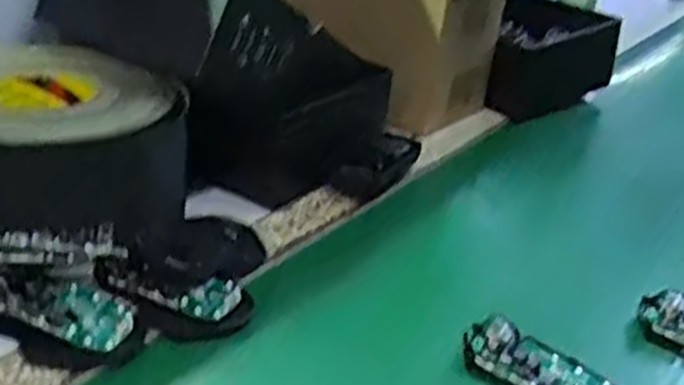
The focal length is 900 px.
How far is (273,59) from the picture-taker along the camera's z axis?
2.323ft

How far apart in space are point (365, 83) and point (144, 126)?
0.669 ft

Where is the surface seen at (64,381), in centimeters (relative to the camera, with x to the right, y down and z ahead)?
(-16.4, 11.2, 52.5)

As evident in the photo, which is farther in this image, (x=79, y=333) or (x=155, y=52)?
(x=155, y=52)

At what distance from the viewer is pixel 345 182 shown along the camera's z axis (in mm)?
793

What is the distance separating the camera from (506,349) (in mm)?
594

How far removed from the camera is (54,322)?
55.1 cm

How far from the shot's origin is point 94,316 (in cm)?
56.2

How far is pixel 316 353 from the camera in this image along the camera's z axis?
632 mm

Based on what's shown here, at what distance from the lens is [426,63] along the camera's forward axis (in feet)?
2.974

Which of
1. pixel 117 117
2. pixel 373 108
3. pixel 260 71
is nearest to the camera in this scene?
pixel 117 117

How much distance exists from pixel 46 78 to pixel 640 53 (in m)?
2.000

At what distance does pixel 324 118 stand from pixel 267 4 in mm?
127

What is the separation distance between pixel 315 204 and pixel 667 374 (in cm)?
29.9

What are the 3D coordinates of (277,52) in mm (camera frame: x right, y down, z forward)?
(-51, -110, 706)

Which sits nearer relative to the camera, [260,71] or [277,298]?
[277,298]

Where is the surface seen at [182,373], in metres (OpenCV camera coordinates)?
(-0.101, 0.115, 0.566)

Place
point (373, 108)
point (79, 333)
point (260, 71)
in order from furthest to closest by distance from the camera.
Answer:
point (373, 108) > point (260, 71) > point (79, 333)

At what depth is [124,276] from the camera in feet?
1.995

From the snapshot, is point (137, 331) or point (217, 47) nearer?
point (137, 331)

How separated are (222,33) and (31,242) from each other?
0.664ft

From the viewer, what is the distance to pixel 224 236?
27.25 inches

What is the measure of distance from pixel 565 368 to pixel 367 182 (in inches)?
10.34
